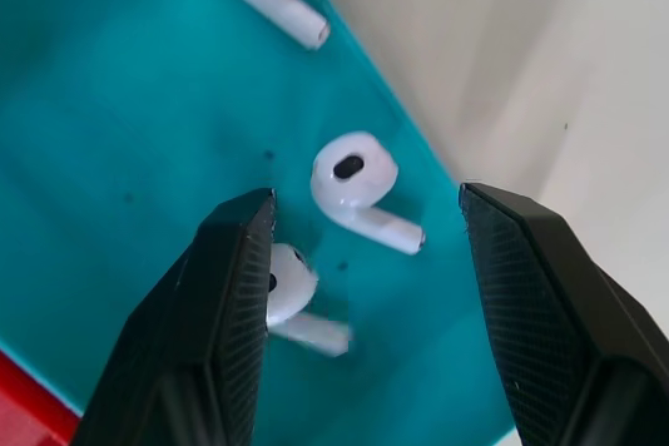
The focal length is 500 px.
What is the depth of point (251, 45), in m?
0.114
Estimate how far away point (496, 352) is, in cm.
8.4
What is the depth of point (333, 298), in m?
0.129
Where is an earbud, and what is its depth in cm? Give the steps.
Location: (355, 172)
Edge pixels: (337, 138), (379, 242)
Size in the image = sqrt((379 - 337)^2 + (242 - 138)^2) = 112 px
Actual size ≈ 2.7 cm
Distance = focal length * actual size / size in the image = 500 * 2.7 / 112 = 12.1 cm
